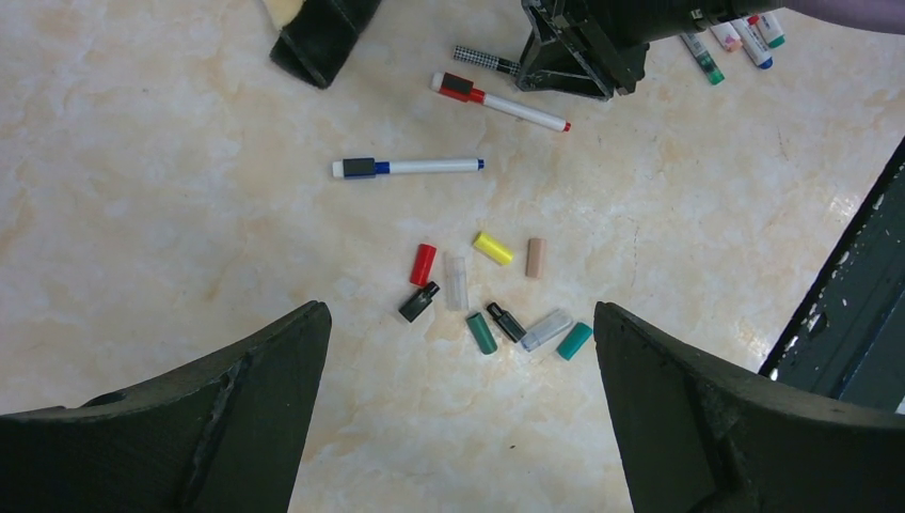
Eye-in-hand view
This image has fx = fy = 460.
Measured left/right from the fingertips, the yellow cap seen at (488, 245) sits 2 cm to the right.
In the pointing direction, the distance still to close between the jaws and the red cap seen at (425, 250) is 14 cm.
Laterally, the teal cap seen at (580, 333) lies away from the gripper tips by 9 cm to the right.
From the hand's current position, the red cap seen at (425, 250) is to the left.
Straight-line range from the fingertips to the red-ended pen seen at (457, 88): 24 cm.
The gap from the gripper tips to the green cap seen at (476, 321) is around 20 cm.
